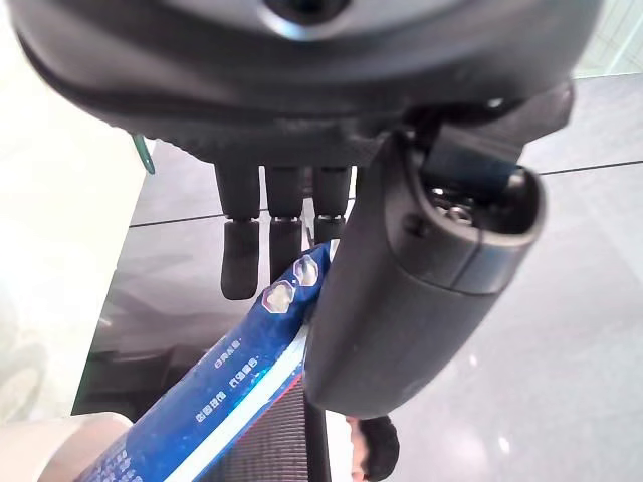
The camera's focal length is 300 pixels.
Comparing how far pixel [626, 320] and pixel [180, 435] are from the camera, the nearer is pixel [180, 435].
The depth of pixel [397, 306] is 62 mm.
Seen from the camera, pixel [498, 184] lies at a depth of 61 mm.
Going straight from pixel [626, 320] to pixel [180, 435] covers 1242 mm.
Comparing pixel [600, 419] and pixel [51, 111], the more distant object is pixel [600, 419].
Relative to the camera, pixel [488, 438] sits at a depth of 917 mm.
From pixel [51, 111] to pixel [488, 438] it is 1213 mm.
